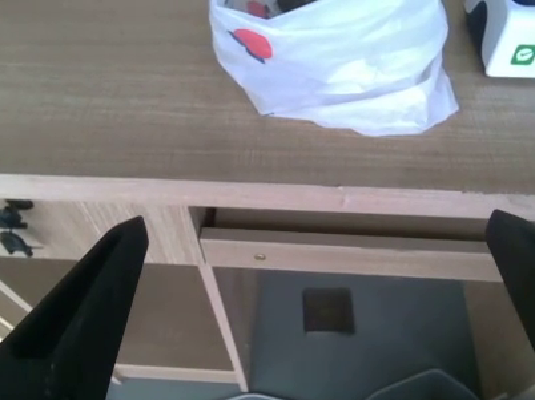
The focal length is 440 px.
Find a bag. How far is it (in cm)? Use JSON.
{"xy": [334, 64], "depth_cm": 25.1}
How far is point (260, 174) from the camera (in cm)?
29.2
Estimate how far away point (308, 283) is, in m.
0.949
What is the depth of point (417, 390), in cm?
81.0
